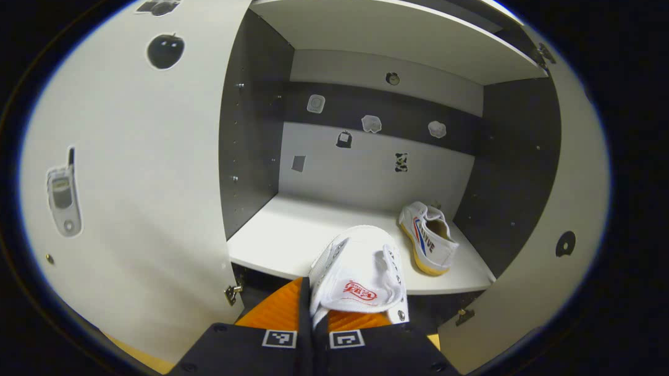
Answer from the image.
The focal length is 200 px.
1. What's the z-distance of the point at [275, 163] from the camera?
446 mm.
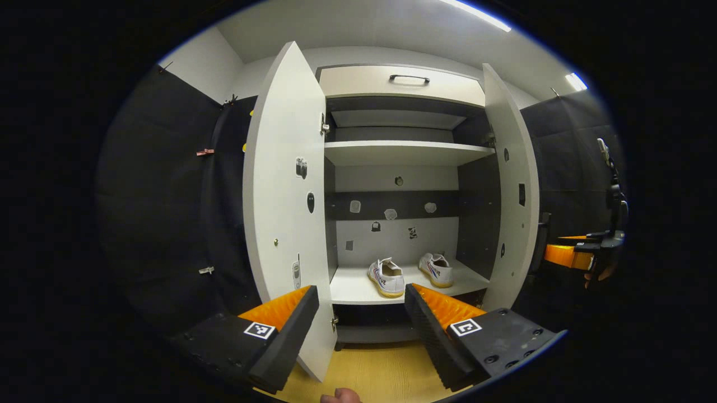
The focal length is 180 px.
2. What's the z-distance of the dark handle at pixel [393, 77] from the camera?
365 mm.
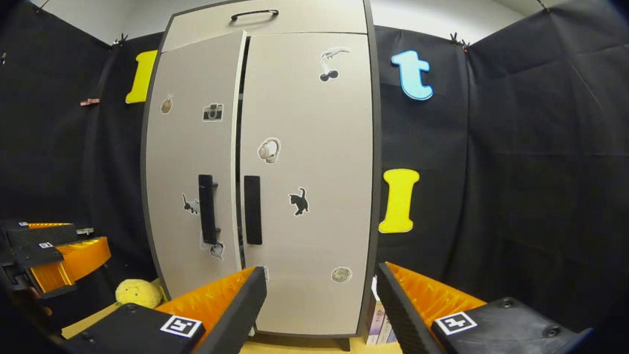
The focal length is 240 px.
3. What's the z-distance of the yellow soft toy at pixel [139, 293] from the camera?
555 mm.
